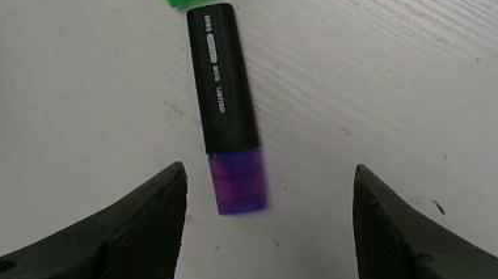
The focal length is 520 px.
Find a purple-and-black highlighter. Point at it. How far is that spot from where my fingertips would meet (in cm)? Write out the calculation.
Where the fingertips would meet: pixel (268, 175), depth ≈ 14.9 cm
Purple-and-black highlighter: pixel (227, 110), depth ≈ 25.2 cm
Forward = object depth - fingertip depth = 25.2 - 14.9 = 10.3 cm
Right of the fingertips ≈ -2.4 cm
Down from the fingertips ≈ -2.0 cm
Total distance = √(forward² + right² + down²) = √(10.3² + (-2.4)² + (-2.0)²) = 10.8 cm
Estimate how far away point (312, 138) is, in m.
0.262
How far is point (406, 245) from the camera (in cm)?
8.8
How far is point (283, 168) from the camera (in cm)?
26.6
